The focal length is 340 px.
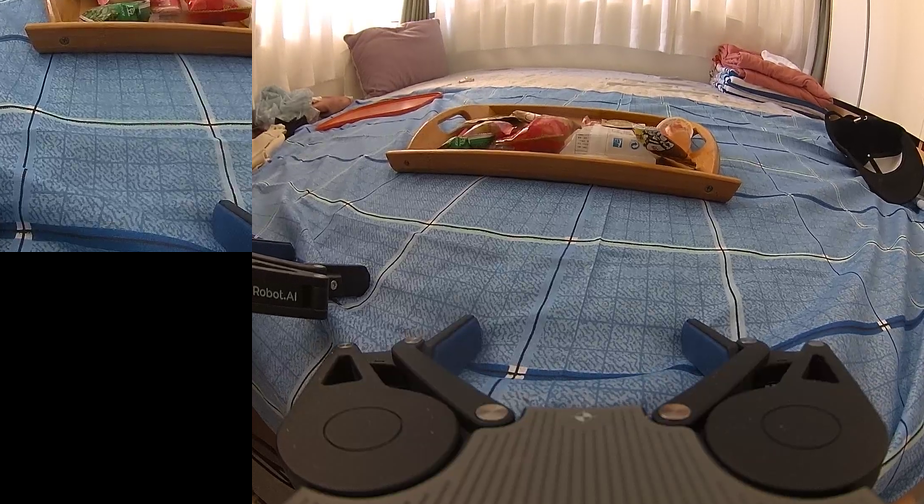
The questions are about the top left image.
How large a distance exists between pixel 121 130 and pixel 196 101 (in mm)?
61

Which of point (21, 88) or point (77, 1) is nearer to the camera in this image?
point (21, 88)

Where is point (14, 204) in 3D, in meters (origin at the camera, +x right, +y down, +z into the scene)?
(-0.051, 0.037, 0.149)

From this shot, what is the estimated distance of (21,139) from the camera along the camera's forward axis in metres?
0.184

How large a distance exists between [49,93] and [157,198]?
0.353 ft

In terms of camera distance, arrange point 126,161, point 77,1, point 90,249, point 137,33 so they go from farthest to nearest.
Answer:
point 77,1 → point 137,33 → point 126,161 → point 90,249

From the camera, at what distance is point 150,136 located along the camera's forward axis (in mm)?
193

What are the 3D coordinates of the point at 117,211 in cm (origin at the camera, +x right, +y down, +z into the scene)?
(-0.4, 3.9, 15.2)

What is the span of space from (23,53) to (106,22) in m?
0.073

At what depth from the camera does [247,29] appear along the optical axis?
279mm

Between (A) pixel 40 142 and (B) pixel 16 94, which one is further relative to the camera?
(B) pixel 16 94

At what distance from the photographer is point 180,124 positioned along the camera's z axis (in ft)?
0.671

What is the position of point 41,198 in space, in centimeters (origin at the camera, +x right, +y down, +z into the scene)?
(-3.9, 3.4, 15.3)

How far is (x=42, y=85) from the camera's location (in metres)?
0.231

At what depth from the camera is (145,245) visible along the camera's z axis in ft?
0.454

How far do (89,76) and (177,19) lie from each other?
0.407ft

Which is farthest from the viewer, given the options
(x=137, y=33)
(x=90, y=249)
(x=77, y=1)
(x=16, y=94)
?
(x=77, y=1)

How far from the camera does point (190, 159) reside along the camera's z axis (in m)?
0.182

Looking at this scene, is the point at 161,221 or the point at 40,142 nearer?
the point at 161,221

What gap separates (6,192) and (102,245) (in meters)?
0.053

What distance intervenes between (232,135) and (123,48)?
0.403ft

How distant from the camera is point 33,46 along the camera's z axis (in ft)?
0.868

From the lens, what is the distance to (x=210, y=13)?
0.300 m
